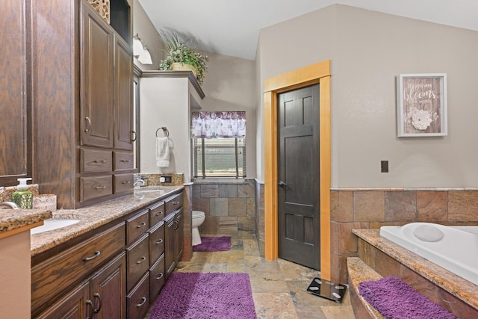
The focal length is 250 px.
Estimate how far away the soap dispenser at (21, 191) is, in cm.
129.0
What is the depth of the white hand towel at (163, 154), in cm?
291.4
